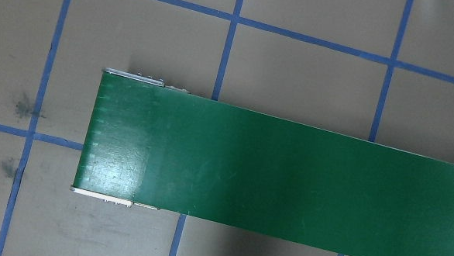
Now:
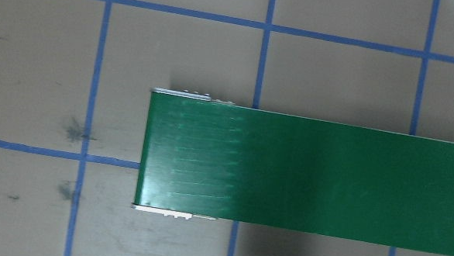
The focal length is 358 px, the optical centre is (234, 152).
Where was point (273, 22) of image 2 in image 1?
[240, 15]
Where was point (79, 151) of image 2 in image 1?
[26, 128]
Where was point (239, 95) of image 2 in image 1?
[199, 85]
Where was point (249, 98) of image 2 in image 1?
[209, 90]
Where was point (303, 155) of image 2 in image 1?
[254, 151]
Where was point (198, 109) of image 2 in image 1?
[150, 94]
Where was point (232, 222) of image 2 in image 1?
[177, 214]
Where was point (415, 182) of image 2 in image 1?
[366, 190]
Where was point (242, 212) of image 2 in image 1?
[186, 204]
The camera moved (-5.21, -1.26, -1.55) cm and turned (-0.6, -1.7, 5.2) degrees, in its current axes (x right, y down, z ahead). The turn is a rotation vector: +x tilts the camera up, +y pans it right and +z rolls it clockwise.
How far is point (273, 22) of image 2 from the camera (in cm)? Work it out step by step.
Match in image 1: (240, 15)
Lens distortion: small
Corrected for the turn = (240, 15) rotated by (0.6, 1.7, -5.2) degrees = (238, 10)
Disparity in x = 238 - 273 = -35 px
Pixels from centre = 238 - 234 = 4 px
Depth = (focal length * move right - pixels from centre * move ahead) / disparity = (358 * (-5.21) - 4 * (-1.55)) / (-35) = (-1865.18 - (-6.2)) / (-35) = -1858.98 / (-35) = 53.1 cm
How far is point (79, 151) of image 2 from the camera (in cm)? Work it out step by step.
Match in image 1: (26, 128)
Lens distortion: small
Corrected for the turn = (26, 128) rotated by (0.6, 1.7, -5.2) degrees = (38, 143)
Disparity in x = 38 - 79 = -41 px
Pixels from centre = 38 - 234 = -196 px
Depth = (focal length * move right - pixels from centre * move ahead) / disparity = (358 * (-5.21) - (-196) * (-1.55)) / (-41) = (-1865.18 - 303.8) / (-41) = -2168.98 / (-41) = 52.9 cm
